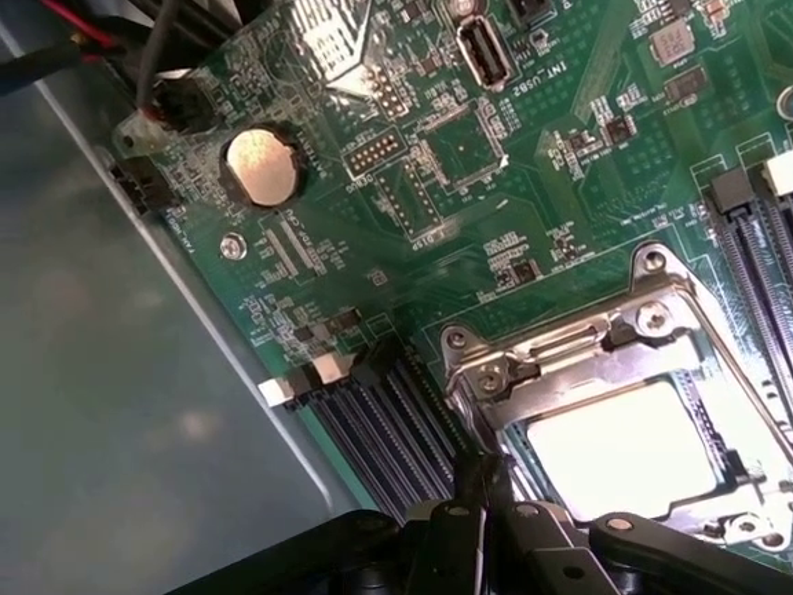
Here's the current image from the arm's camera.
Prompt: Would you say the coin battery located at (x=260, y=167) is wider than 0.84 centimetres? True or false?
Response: true

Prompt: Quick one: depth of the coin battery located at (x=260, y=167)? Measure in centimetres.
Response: ~14.1 centimetres

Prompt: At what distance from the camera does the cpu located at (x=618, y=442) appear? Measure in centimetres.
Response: ~14.7 centimetres

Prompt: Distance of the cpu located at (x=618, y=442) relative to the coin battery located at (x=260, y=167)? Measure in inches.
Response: ~4.8 inches

